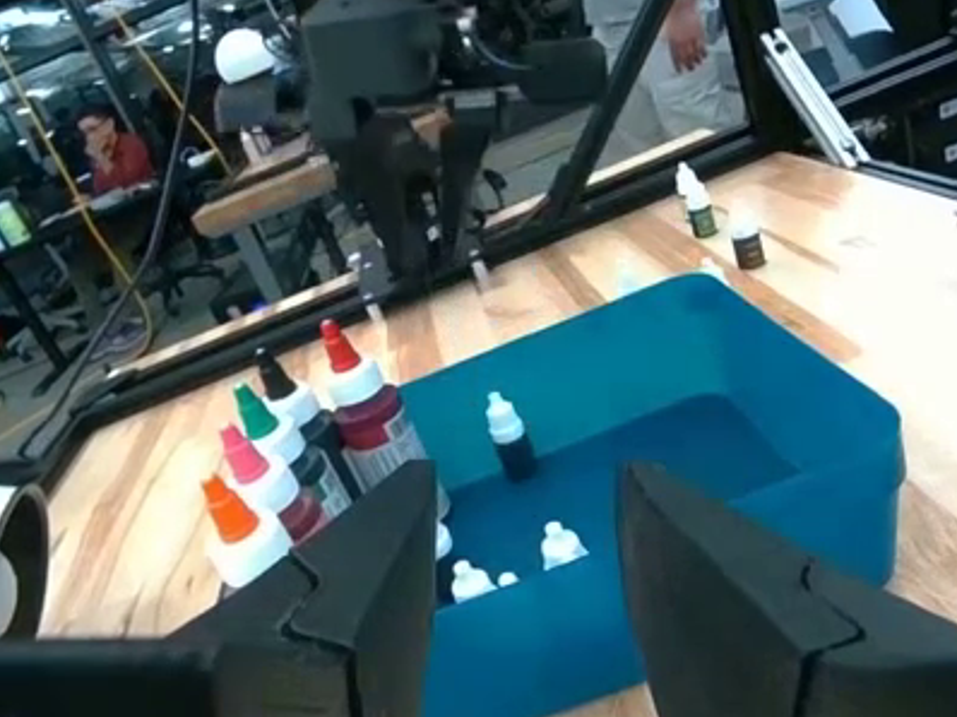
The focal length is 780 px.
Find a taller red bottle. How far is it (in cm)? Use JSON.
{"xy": [383, 441], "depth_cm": 36.1}
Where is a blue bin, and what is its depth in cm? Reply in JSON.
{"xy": [672, 378], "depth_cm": 42.7}
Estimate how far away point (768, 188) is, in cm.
66.5
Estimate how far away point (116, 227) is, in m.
3.50
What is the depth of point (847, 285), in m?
0.47
